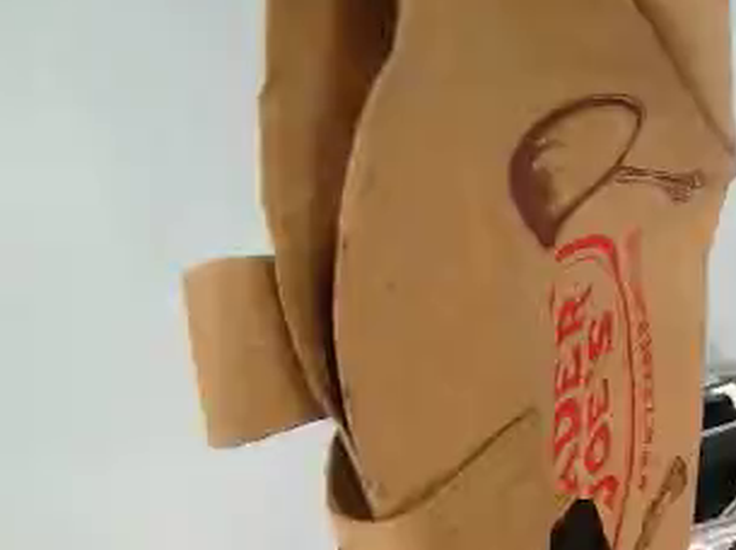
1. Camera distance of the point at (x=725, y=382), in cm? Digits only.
90.8
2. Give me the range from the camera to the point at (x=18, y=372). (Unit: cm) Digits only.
146.7
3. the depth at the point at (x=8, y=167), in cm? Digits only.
139.6
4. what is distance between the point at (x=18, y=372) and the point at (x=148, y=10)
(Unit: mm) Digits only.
808
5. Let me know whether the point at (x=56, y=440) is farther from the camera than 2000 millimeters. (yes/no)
no
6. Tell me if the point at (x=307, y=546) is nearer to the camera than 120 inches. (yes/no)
yes
